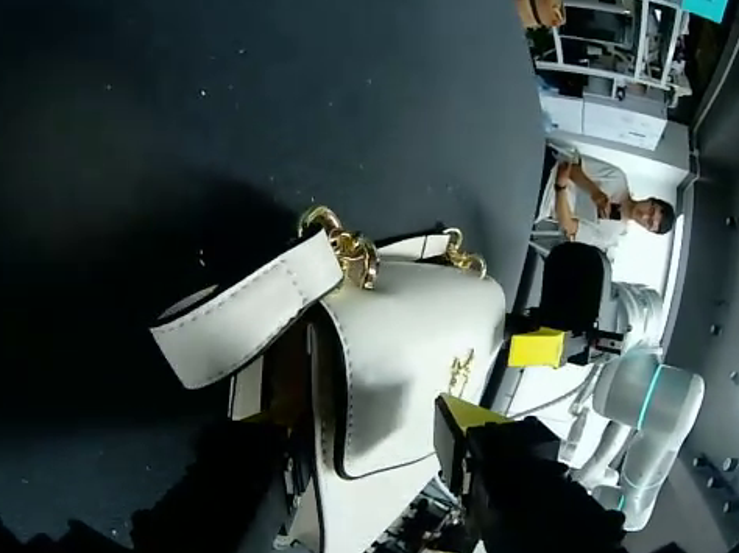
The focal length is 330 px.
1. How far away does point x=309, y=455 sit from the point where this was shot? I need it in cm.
8.5 cm.
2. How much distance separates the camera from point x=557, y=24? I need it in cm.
64.1 cm.
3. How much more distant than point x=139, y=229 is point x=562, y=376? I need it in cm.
396.6 cm.
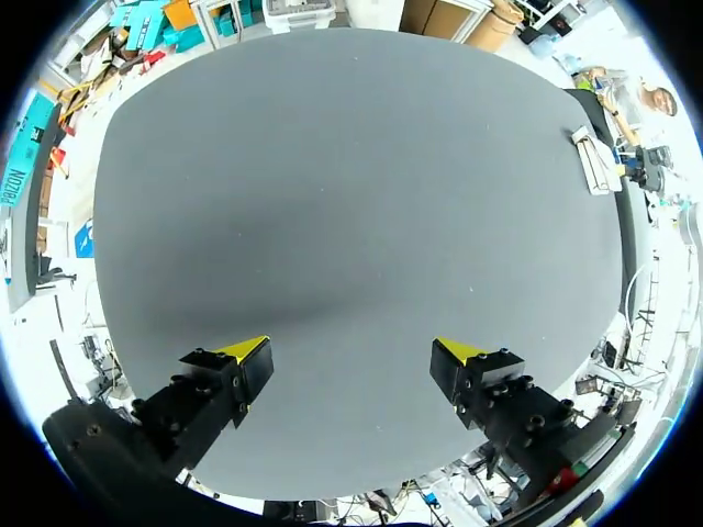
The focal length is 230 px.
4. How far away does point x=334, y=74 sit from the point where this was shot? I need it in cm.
21.4 cm.
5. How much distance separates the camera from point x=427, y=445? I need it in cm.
23.7 cm.
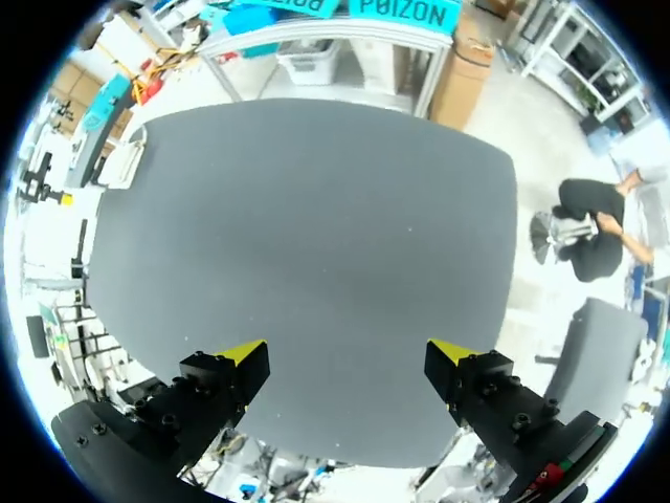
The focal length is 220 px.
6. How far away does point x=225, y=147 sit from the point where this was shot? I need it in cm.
36.3 cm.
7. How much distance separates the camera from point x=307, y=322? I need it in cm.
33.1 cm.
